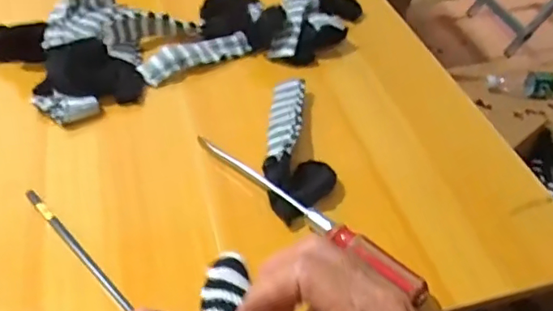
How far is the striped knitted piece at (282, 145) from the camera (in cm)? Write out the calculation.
Edge pixels: (274, 88), (314, 205)
Actual size ≈ 11.4 cm
Size in the image = sqrt((314 - 274)^2 + (205 - 88)^2) = 124 px
Focal length ≈ 530 px
Distance = focal length * actual size / size in the image = 530 * 11.4 / 124 = 48.7 cm
